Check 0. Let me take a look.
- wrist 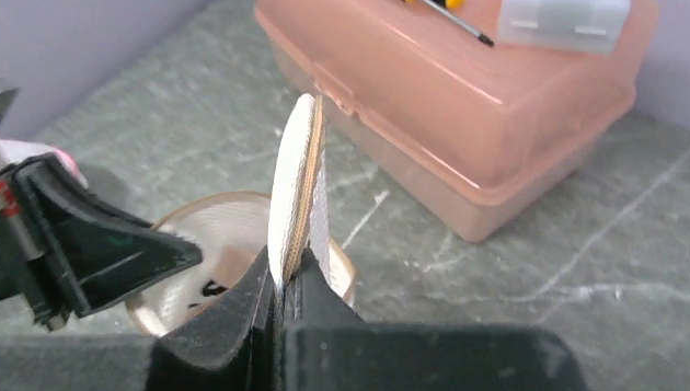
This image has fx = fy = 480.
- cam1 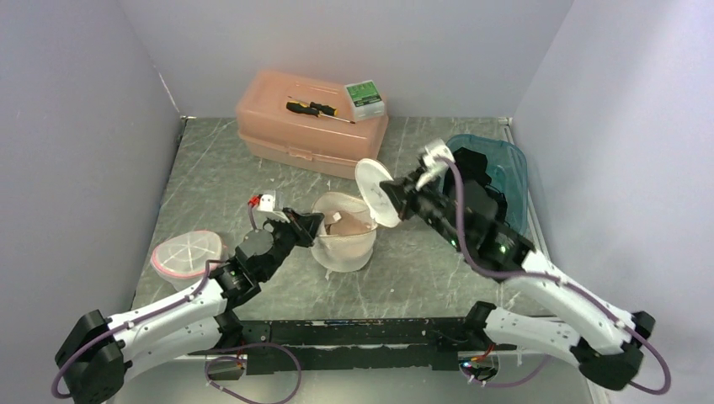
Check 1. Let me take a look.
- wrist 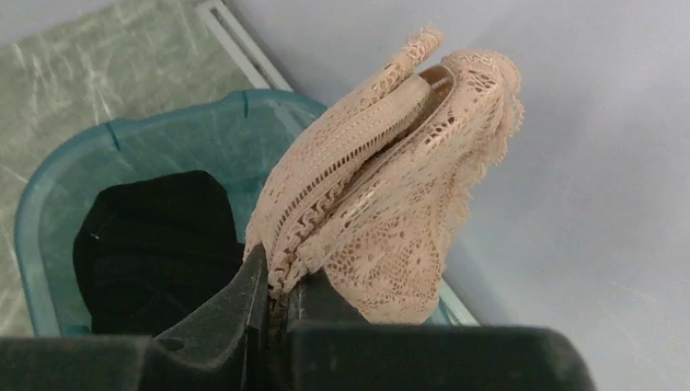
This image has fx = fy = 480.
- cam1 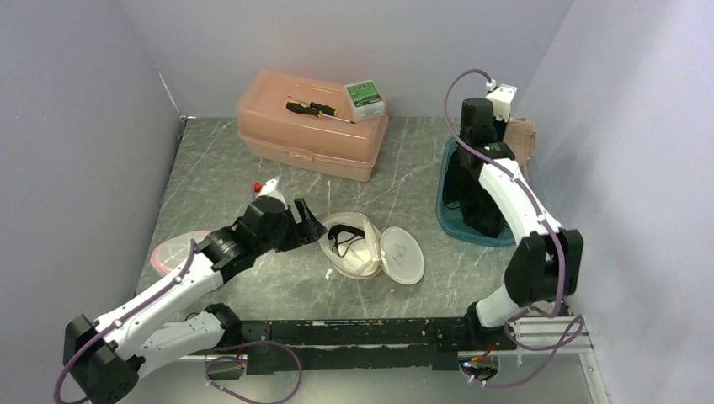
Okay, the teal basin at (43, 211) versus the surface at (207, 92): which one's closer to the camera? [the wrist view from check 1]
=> Pretty sure it's the teal basin at (43, 211).
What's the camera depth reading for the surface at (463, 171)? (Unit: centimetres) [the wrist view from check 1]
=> Approximately 13.3 cm.
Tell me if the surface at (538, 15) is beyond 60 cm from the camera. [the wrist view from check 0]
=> no
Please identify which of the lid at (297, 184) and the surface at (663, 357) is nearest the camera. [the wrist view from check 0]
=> The lid at (297, 184) is closest.
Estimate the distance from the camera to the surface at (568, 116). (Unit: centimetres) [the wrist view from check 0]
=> Depth: 42.4 cm.
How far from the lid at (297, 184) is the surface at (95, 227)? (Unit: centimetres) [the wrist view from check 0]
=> About 21.7 cm, straight-line.
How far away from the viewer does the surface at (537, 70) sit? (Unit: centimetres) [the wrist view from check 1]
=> 29.4 cm from the camera.
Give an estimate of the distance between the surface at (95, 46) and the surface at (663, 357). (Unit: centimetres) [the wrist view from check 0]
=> approx 84.2 cm
